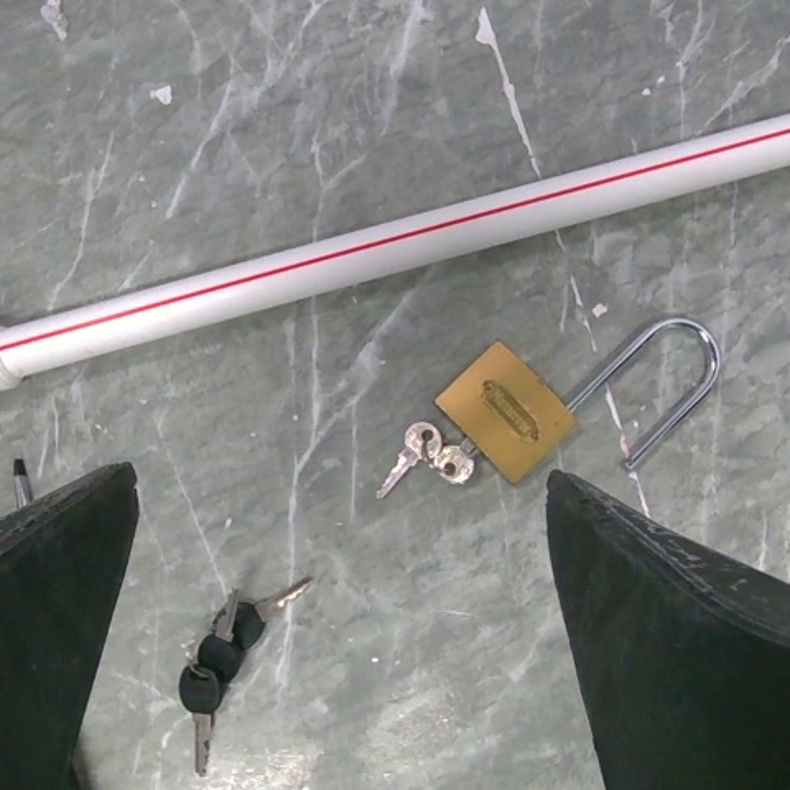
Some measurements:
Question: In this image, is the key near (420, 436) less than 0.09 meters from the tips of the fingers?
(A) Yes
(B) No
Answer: B

